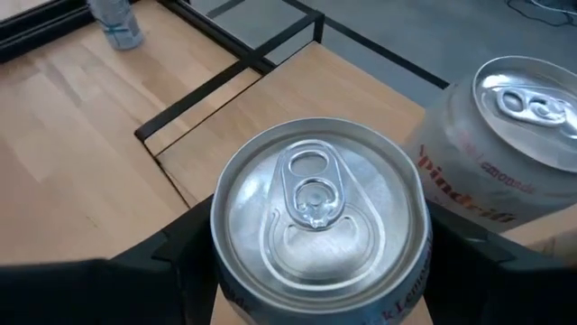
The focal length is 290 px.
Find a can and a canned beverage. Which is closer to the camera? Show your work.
Can: at (113, 13), depth ≈ 44.6 cm
Canned beverage: at (321, 225), depth ≈ 7.5 cm
Comparison: 7.5 < 44.6
Closer to the camera: canned beverage
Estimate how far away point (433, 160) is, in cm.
12.9
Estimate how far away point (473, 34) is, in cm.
187.6
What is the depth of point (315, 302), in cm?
6.7
